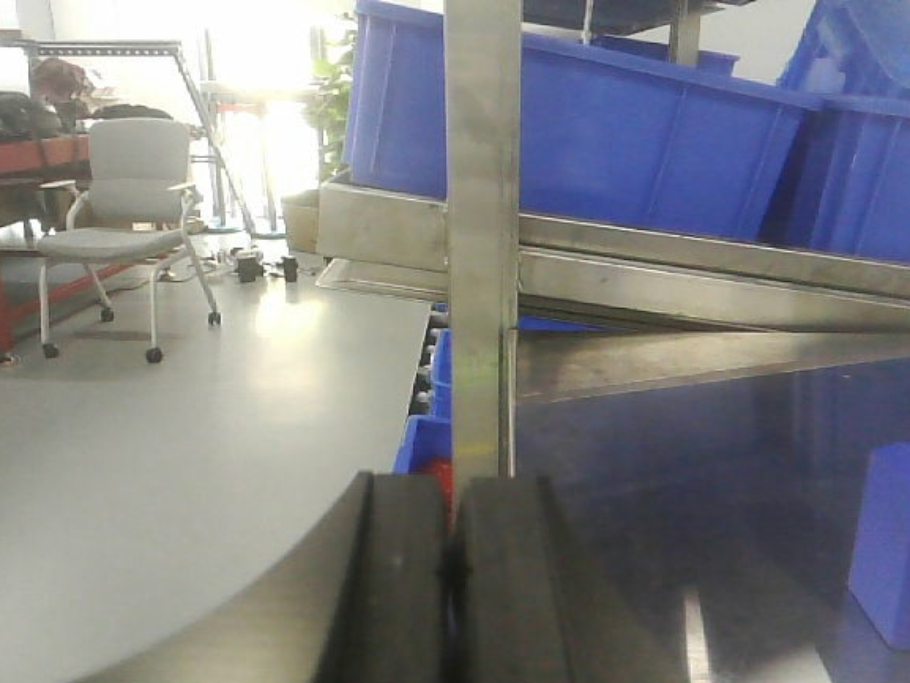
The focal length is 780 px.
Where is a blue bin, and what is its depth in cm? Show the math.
Location: (874, 188)
Endpoints: (863, 256), (882, 99)
Apparent span = √((882 - 863)² + (256 - 99)²) = 158 px
Real span ≈ 14.8 cm
Distance from the camera = focal length × real span / apparent span = 780 × 14.8 / 158 = 73.1 cm
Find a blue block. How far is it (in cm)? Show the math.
Location: (901, 567)
Endpoints: (900, 444), (900, 649)
Apparent span = 649 - 444 = 205 px
Real span ≈ 7.9 cm
Distance from the camera = focal length × real span / apparent span = 780 × 7.9 / 205 = 30.1 cm
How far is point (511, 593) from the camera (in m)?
0.085
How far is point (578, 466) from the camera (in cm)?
46.2
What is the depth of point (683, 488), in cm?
43.8
